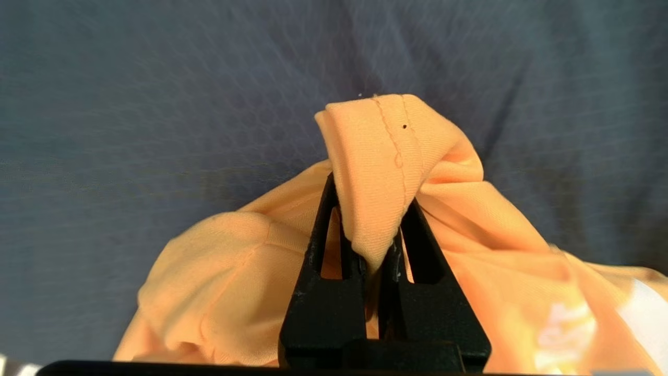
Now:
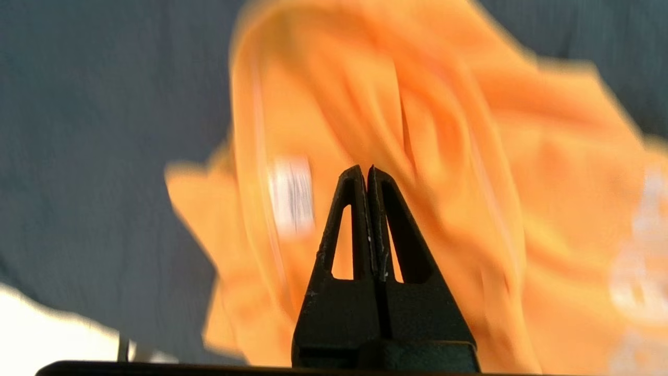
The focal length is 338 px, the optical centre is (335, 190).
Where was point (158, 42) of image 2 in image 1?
[42, 32]
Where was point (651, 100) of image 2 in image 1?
[575, 177]
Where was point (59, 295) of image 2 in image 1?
out of view
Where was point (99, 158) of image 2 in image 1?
out of view
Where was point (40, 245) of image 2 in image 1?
out of view
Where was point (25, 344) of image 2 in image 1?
out of view
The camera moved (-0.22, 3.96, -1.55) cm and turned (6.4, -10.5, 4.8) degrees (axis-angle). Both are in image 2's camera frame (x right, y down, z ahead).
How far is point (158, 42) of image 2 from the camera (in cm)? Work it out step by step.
Match in image 1: (42, 32)
Lens distortion: small
Without the rotation = (42, 32) rotated by (-6.4, 10.5, -4.8) degrees = (136, 110)
Shift in y = 110 - 42 = 68 px
Pixels from centre = 110 - 190 = -80 px
Depth = (focal length * move down - pixels from centre * move ahead) / shift = (338 * 3.96 - (-80) * (-1.55)) / 68 = (1338.48 - 124) / 68 = 1214.48 / 68 = 17.9 cm
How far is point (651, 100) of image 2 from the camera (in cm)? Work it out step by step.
Match in image 1: (575, 177)
Lens distortion: small
Without the rotation = (575, 177) rotated by (-6.4, 10.5, -4.8) degrees = (682, 190)
Shift in y = 190 - 100 = 90 px
Pixels from centre = 190 - 190 = 0 px
Depth = (focal length * move down - pixels from centre * move ahead) / shift = (338 * 3.96 - 0 * (-1.55)) / 90 = (1338.48 - 0) / 90 = 1338.48 / 90 = 14.9 cm
